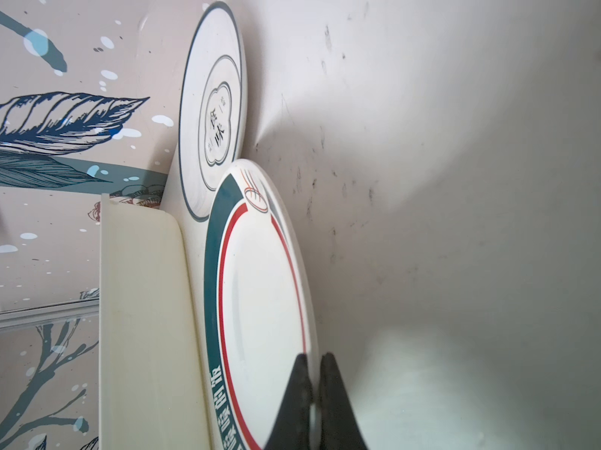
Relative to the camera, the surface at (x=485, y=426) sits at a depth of 7.9 cm.
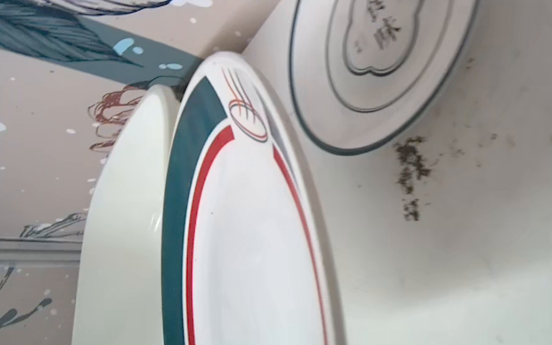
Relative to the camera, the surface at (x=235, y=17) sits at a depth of 45.3 cm.
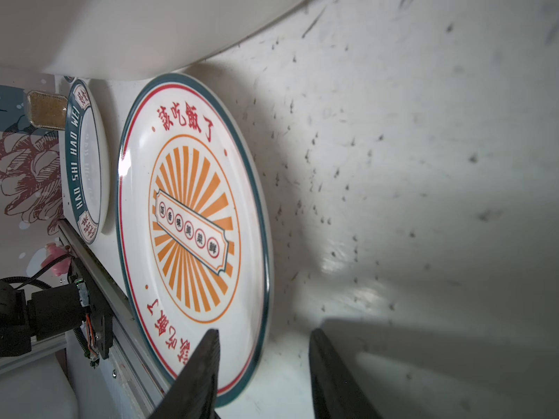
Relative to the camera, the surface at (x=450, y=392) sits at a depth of 7.3 cm.
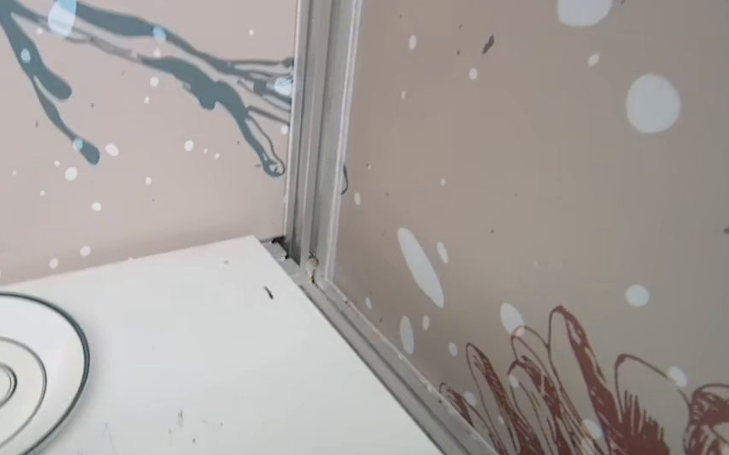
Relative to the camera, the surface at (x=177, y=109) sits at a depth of 47.4 cm.
